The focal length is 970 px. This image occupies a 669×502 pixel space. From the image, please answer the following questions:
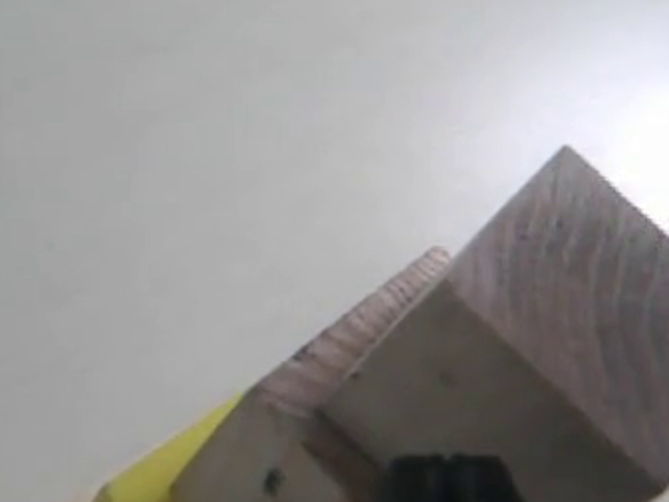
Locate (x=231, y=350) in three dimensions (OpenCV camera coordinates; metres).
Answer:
(-0.038, 0.037, 0.367)

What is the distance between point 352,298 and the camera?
1.320ft

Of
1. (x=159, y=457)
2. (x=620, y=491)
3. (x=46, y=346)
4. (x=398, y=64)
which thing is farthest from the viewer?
(x=398, y=64)

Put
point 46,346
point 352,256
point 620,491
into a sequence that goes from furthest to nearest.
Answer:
point 352,256
point 46,346
point 620,491

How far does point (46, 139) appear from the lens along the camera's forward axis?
383mm

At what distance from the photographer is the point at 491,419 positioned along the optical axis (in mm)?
123

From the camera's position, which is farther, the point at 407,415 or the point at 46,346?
the point at 46,346

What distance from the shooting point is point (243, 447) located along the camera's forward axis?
15.4 centimetres

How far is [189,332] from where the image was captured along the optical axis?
0.364 m

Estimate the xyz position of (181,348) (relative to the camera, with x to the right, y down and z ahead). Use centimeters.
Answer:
(-5.4, 3.5, 36.0)

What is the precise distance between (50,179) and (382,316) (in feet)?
0.794

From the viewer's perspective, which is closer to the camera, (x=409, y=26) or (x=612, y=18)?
(x=409, y=26)

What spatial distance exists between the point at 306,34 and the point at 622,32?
23.0 cm

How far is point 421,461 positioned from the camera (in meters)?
0.113

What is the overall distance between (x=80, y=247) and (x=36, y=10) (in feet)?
0.362

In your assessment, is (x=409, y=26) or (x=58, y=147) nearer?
(x=58, y=147)

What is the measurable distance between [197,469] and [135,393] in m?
0.183

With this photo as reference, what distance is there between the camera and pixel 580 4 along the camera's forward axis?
59.1 centimetres

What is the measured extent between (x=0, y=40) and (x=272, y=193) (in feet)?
0.386

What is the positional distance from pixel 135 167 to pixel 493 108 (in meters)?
0.199

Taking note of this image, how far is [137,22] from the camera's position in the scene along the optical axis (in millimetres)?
433

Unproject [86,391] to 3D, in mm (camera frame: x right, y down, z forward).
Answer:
(-82, 47, 337)

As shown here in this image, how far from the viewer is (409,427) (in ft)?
0.440
